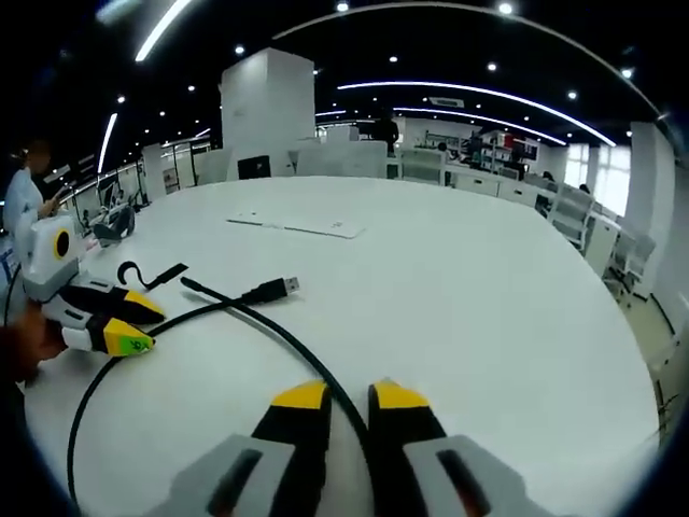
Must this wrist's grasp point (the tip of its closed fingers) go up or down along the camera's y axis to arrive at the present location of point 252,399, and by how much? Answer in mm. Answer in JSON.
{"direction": "down", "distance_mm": 21}

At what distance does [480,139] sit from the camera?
4.070 metres

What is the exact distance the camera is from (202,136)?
14.708 feet

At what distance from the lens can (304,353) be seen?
139 millimetres

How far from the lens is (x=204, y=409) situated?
0.102 metres

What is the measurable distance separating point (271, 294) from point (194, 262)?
0.583 ft

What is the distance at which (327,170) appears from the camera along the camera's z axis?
1021 mm

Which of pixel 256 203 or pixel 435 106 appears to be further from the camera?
pixel 435 106

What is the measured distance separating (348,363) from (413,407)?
0.072 m

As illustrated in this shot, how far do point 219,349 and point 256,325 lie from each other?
0.123ft

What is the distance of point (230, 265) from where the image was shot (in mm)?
261

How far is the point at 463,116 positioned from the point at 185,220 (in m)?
6.630

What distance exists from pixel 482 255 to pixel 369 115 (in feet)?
21.542

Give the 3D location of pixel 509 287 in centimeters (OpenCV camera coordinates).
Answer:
(18.3, 1.4, 20.6)

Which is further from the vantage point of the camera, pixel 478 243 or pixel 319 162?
pixel 319 162

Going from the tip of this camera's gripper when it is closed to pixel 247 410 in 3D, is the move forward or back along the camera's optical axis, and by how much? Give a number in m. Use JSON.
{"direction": "back", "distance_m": 0.020}

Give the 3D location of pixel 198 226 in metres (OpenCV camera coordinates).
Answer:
(-0.332, -0.107, 0.423)

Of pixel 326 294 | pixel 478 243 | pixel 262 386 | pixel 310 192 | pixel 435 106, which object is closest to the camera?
pixel 262 386

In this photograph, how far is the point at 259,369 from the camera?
0.134 meters

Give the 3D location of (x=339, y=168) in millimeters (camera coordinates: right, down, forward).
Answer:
(-33, -508, 1004)

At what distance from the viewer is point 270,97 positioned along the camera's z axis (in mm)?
2081

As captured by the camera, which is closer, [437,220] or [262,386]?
[262,386]

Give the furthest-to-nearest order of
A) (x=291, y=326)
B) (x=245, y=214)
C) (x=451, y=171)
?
(x=451, y=171), (x=245, y=214), (x=291, y=326)

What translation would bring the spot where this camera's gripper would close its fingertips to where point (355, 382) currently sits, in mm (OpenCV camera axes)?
(-6, 11, 0)

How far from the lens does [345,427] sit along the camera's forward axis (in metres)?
0.102

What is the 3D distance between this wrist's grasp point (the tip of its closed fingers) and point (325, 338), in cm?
4.3

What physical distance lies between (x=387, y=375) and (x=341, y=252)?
6.98 inches
